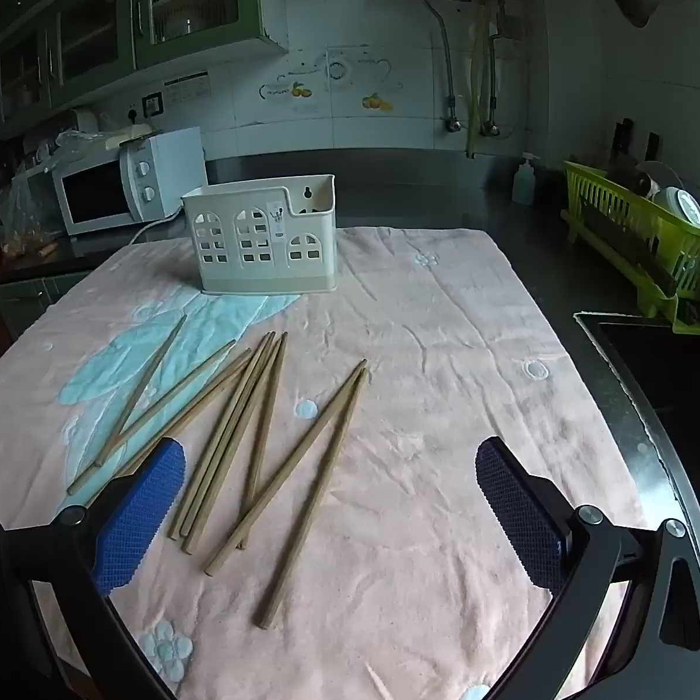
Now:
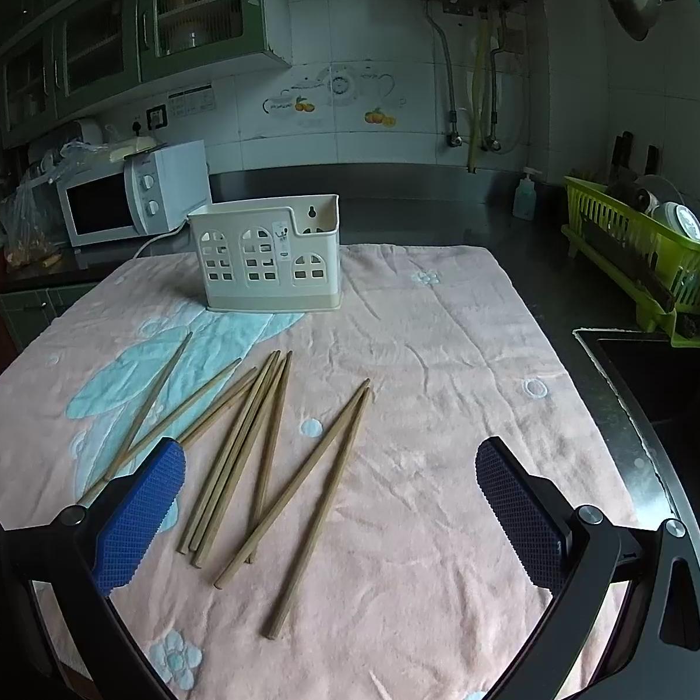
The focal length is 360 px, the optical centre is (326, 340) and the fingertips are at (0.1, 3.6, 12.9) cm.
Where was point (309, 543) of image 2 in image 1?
[303, 529]
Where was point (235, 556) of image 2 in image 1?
[227, 542]
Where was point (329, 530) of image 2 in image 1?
[323, 515]
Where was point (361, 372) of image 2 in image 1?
[356, 352]
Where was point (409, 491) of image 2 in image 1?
[406, 474]
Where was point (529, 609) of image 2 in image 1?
[531, 598]
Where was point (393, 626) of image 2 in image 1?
[389, 615]
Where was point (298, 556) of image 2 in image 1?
[291, 542]
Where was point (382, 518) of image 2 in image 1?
[378, 502]
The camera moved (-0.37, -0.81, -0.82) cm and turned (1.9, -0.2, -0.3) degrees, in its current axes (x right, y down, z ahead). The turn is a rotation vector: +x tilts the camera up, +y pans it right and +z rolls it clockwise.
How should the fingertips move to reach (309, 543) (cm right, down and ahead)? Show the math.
Match in image 1: (303, 529)
Lens distortion: too large to triangulate
Depth by eye: about 21.9 cm
Right of the camera: about -1.2 cm
Down from the camera: about 14.0 cm
Offset = (right, down, depth) - fingertips = (-1.2, 14.0, 21.9) - (0.1, 3.6, 12.9) = (-1.3, 10.4, 9.0) cm
Would the fingertips close on that exact spot? no
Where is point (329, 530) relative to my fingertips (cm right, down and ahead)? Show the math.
Match in image 1: (323, 515)
Lens distortion: too large to triangulate
Depth by eye: about 23.0 cm
Right of the camera: about 0.2 cm
Down from the camera: about 13.5 cm
Offset = (right, down, depth) - fingertips = (0.2, 13.5, 23.0) - (0.1, 3.6, 12.9) = (0.1, 9.9, 10.1) cm
Would the fingertips close on that exact spot? no
